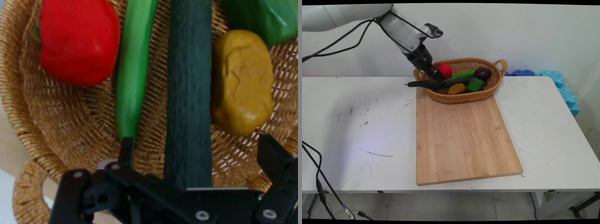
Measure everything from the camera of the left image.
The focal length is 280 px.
camera to the light green pepper near column 133, row 70 distance pls
25.3 cm
What's the range from the camera to the point at column 213, row 201?
11.1 cm
Of the long dark cucumber near column 188, row 94 and the point at column 128, row 29, which lies nearer to the camera?
The long dark cucumber near column 188, row 94
Farther one, the point at column 114, row 101 or the point at column 231, row 56?
The point at column 114, row 101
